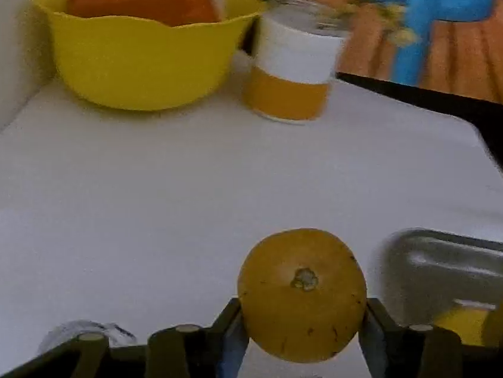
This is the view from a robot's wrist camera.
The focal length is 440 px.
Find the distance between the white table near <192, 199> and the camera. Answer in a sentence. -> As far as I can tell, the white table near <192, 199> is 29.7 cm from the camera.
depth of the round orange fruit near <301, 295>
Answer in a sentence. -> In this image, the depth of the round orange fruit near <301, 295> is roughly 14.2 cm.
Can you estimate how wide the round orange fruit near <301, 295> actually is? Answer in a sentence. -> The round orange fruit near <301, 295> is roughly 4.4 cm across.
